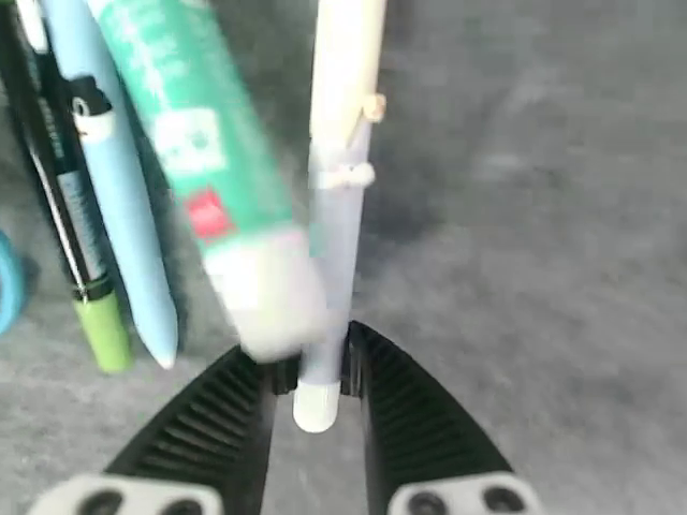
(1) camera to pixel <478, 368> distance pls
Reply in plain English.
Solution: As far as I can tell, pixel <478, 368> is 14.3 centimetres from the camera.
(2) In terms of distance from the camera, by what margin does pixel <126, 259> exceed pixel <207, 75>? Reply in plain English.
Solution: Subtracting the depth of pixel <207, 75> from that of pixel <126, 259> gives 3.1 centimetres.
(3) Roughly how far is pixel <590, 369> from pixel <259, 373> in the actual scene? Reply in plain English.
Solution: A straight line from pixel <590, 369> to pixel <259, 373> would be 9.8 centimetres long.
